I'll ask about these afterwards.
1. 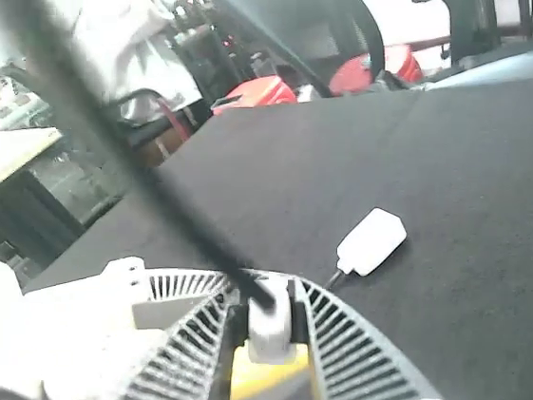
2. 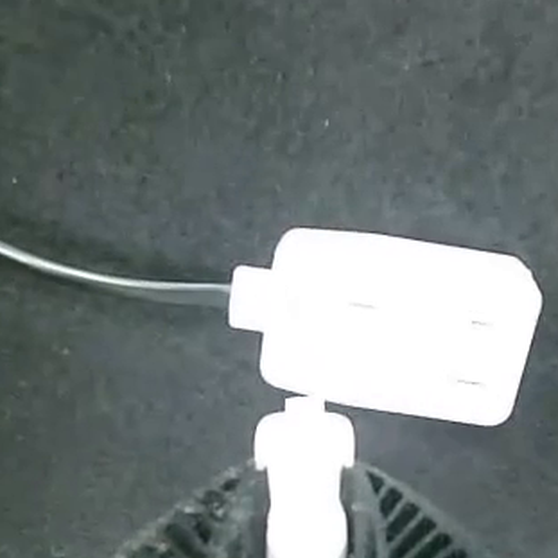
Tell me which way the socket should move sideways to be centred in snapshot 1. Left.
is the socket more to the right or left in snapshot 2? Right.
